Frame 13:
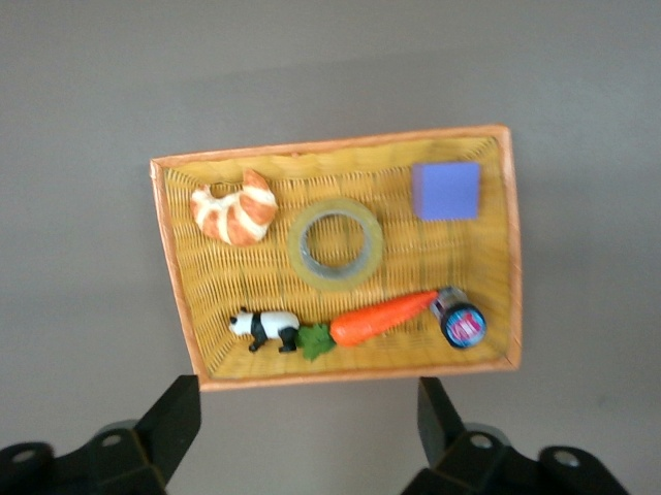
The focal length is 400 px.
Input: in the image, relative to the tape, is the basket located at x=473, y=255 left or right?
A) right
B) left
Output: A
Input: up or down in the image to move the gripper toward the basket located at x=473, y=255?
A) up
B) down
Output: A
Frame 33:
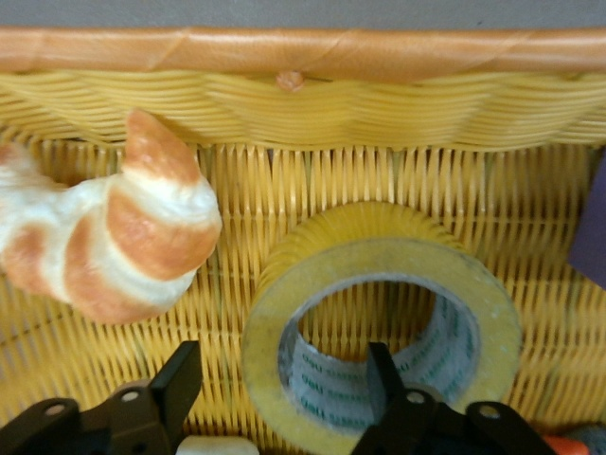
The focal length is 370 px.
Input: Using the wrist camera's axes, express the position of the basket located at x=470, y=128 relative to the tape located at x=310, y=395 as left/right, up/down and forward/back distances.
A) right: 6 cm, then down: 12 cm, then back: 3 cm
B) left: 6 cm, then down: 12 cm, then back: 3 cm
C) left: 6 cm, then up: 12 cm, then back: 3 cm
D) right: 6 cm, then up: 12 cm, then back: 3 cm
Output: D
